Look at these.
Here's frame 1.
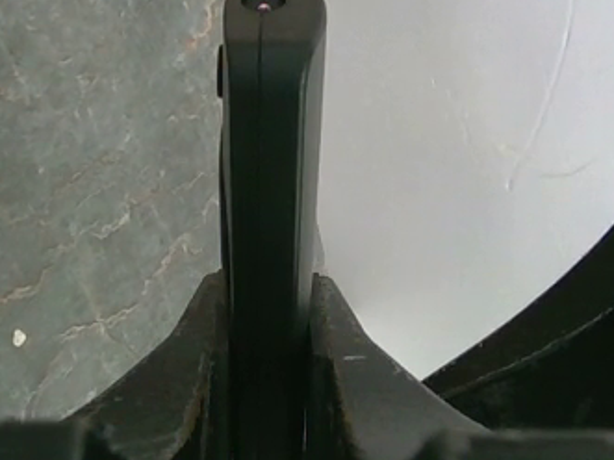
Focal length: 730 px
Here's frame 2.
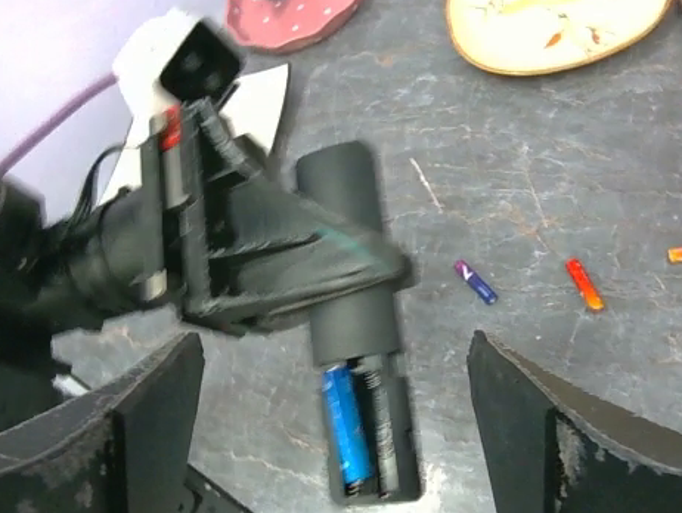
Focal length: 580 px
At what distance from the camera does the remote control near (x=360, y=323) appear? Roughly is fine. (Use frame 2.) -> 23 cm or so.
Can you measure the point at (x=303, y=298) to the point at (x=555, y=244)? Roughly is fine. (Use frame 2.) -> It's about 28 cm.
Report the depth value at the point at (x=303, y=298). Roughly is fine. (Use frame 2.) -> I'd say 24 cm.
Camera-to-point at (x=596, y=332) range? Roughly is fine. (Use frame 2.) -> The depth is 41 cm.
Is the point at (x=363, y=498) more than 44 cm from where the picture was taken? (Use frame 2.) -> nope
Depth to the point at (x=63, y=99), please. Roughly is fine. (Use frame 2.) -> That's 68 cm.
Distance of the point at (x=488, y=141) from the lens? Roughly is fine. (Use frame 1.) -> The point at (x=488, y=141) sits about 71 cm away.
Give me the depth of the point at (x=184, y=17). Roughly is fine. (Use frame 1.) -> It's roughly 48 cm from the lens.
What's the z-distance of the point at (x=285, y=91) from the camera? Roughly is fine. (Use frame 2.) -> Approximately 62 cm.
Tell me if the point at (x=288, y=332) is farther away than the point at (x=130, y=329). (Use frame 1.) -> nope
